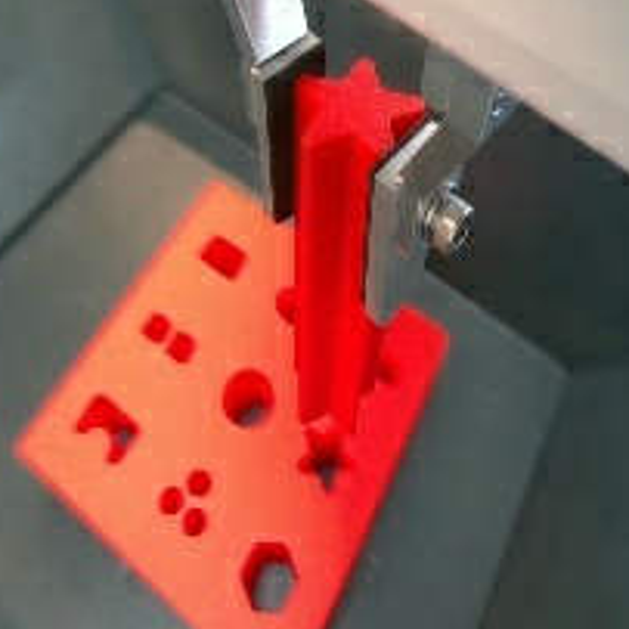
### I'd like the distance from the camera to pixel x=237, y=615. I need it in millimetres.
Approximately 295 millimetres

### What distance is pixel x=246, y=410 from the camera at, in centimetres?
Approximately 39.1 centimetres

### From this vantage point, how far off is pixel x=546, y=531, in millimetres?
Approximately 343 millimetres

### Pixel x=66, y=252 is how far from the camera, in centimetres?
Approximately 46.9 centimetres

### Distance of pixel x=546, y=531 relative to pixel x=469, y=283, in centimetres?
Approximately 17.3 centimetres

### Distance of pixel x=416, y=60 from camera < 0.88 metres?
Yes

